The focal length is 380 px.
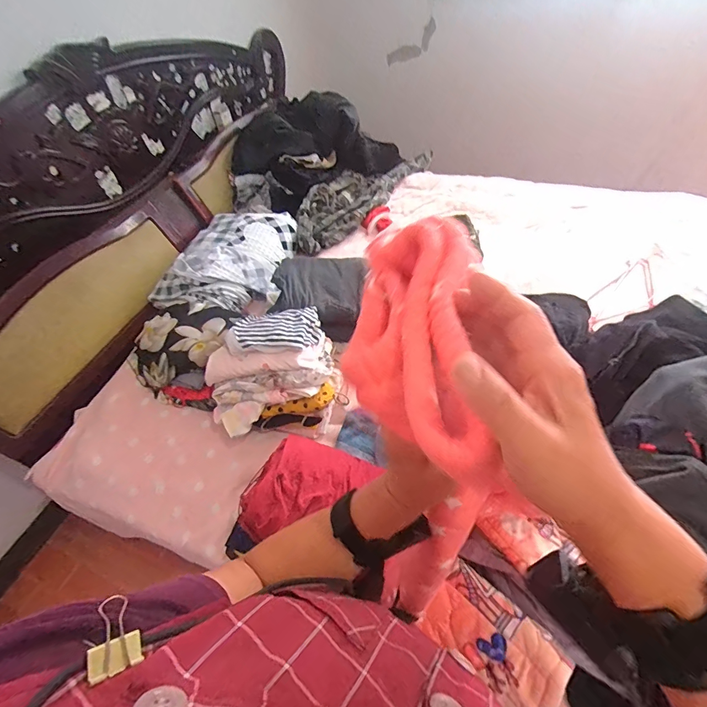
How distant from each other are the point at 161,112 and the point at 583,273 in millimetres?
1557

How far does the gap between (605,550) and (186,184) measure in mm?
1591

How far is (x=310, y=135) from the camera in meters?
1.52

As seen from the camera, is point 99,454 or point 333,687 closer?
point 333,687

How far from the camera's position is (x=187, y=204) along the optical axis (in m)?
1.42

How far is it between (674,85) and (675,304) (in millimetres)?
1845

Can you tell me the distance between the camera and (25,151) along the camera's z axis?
3.439 feet

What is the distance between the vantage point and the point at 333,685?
0.23 m

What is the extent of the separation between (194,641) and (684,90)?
9.561 ft

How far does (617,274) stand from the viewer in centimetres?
123.5

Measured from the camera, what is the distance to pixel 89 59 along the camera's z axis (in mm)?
1054

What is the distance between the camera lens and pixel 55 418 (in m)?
1.16

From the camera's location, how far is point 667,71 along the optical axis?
193.0cm

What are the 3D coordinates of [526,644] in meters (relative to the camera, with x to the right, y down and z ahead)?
(0.281, 0.474, 0.618)

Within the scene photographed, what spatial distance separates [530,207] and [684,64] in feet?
4.24

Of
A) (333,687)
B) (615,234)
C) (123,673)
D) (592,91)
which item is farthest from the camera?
(592,91)

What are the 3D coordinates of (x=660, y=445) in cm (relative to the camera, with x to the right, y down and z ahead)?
(53.7, 16.1, 66.5)

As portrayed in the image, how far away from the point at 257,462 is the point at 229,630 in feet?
2.47

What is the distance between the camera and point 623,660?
8.92 inches

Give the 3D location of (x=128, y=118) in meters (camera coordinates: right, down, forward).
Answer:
(-0.745, -0.778, 1.260)

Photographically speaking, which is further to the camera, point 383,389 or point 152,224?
point 152,224

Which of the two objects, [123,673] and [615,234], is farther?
[615,234]

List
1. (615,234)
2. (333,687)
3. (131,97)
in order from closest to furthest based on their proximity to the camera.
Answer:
(333,687)
(131,97)
(615,234)
